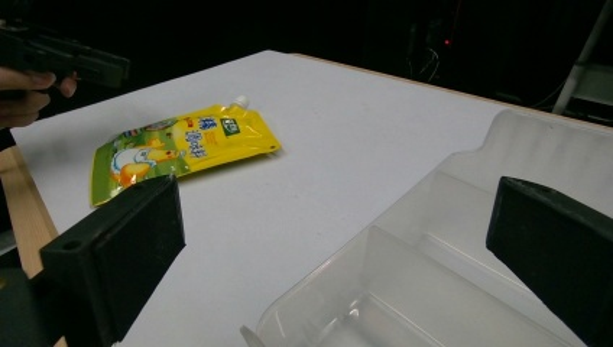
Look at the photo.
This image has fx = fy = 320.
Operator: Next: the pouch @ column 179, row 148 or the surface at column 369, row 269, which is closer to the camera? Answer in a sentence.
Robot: Comparing how far the pouch @ column 179, row 148 and the surface at column 369, row 269 are from the camera, the nearer is the surface at column 369, row 269.
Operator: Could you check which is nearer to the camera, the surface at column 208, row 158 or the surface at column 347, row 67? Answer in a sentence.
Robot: From the camera's viewpoint, the closer of the surface at column 208, row 158 and the surface at column 347, row 67 is the surface at column 208, row 158.
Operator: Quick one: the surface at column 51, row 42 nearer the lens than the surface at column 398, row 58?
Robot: Yes
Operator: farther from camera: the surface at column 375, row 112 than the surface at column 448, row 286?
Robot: Yes
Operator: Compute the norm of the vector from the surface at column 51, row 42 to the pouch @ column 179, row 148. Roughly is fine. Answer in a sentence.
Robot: The segment joining the surface at column 51, row 42 and the pouch @ column 179, row 148 has a length of 17 cm.
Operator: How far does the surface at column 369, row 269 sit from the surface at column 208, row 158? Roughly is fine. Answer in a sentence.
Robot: Taking depth into account, the surface at column 208, row 158 and the surface at column 369, row 269 are 22 cm apart.
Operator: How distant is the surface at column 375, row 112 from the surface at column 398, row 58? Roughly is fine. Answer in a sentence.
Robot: The segment joining the surface at column 398, row 58 and the surface at column 375, row 112 has a length of 132 cm.
